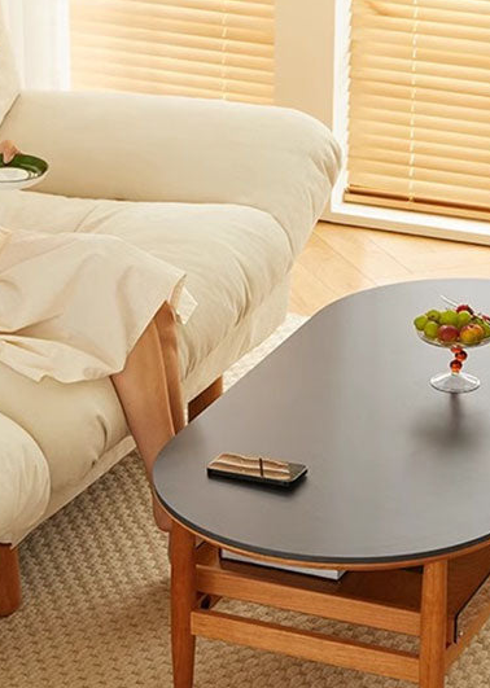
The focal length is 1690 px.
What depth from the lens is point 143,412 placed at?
290cm

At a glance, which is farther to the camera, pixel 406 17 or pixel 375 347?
pixel 406 17

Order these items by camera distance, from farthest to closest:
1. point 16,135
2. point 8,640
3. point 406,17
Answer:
point 406,17 > point 16,135 > point 8,640

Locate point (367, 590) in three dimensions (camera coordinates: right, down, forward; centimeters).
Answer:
(18, 37, 254)

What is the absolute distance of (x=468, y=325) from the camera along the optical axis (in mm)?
2770

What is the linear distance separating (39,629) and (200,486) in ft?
1.87

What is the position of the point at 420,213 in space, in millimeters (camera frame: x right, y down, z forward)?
(502, -374, 4819)

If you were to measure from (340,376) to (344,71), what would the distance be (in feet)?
6.76

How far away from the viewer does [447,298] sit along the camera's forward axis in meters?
3.20

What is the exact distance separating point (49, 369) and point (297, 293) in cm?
164

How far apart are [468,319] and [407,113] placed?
2025mm

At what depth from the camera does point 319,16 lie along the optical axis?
15.1 feet

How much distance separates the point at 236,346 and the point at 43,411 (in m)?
0.79

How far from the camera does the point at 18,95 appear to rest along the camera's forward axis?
3.81m

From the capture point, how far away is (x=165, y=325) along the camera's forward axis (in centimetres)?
299

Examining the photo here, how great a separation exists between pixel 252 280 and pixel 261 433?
768 mm

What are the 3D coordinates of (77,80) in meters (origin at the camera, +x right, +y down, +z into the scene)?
(-0.51, -0.80, 5.12)

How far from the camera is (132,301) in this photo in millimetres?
2915

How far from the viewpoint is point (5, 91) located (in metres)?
3.75

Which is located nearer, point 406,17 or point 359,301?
point 359,301

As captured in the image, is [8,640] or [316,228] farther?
[316,228]

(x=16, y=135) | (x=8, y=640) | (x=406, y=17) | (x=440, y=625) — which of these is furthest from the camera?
(x=406, y=17)

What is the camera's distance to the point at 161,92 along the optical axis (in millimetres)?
4989
